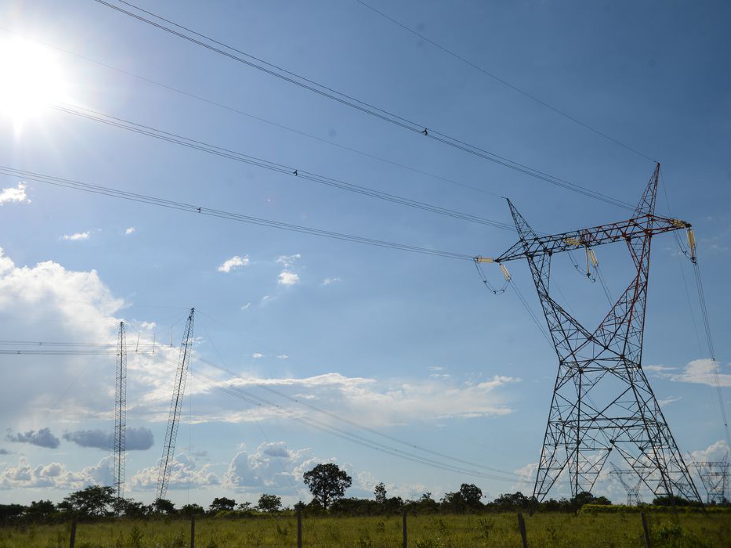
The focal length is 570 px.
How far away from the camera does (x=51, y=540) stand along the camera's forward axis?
34.0 m

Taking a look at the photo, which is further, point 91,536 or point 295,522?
point 295,522

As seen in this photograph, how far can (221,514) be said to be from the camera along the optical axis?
215ft

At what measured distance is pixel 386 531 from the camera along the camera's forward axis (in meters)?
39.3

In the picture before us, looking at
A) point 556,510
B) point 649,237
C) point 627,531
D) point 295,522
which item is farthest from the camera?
point 556,510

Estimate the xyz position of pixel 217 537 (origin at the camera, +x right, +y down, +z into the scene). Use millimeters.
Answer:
(-9442, 16846, 36275)

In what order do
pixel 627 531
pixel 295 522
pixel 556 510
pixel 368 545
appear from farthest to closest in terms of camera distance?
pixel 556 510 > pixel 295 522 > pixel 627 531 > pixel 368 545

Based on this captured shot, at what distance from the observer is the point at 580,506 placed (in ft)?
219

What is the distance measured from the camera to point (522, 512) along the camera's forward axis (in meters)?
64.2

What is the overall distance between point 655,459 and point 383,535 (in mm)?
31064

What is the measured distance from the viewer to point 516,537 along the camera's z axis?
1293 inches

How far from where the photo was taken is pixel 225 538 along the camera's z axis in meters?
35.8

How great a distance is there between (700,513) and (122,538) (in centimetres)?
5116

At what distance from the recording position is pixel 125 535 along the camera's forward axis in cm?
3736

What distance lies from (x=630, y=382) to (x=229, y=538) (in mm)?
39501

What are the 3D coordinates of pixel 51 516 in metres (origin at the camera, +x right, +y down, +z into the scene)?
(-34.04, 26.30, 61.23)

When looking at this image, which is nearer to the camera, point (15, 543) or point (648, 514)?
point (15, 543)

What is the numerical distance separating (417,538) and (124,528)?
26.1 metres

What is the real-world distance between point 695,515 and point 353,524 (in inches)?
1275

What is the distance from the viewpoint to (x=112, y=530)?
141 feet

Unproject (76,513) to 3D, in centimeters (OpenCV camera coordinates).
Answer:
(-3139, 2607, 6145)

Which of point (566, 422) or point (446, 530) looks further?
point (566, 422)

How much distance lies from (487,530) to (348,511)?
40.8 metres
